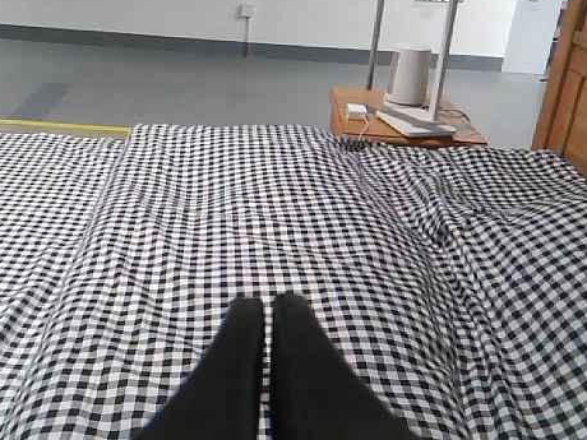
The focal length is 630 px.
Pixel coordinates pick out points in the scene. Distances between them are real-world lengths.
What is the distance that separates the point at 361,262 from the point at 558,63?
35.71 inches

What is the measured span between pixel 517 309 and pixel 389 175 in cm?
52.3

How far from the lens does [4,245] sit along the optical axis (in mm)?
1064

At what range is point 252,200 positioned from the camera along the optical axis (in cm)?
109.4

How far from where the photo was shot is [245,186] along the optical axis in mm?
1159

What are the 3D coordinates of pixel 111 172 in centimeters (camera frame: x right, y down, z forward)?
(-35.8, -9.3, 123.8)

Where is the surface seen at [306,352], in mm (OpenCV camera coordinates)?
(2, 22, 105)

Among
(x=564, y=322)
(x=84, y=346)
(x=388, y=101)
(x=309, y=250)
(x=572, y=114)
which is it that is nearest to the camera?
(x=84, y=346)

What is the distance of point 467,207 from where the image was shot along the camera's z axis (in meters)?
1.113

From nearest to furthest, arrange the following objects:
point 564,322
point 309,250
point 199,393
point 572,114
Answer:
point 199,393, point 564,322, point 309,250, point 572,114

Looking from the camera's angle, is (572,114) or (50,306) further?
(572,114)

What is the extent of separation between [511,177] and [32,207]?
0.976 metres

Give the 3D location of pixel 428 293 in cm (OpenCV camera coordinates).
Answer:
(18.0, 9.9, 86.7)

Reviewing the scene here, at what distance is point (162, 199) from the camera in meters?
1.064

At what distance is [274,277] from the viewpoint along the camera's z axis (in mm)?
823

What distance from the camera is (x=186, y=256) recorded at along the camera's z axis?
2.878 ft

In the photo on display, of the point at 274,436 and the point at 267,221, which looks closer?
the point at 274,436

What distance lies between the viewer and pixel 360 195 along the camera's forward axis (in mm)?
1106

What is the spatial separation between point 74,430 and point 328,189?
2.140ft

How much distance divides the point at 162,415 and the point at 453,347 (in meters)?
0.766

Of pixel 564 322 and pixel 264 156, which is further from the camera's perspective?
pixel 264 156

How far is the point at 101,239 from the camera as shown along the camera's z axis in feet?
2.993

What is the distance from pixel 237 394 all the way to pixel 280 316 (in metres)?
0.026
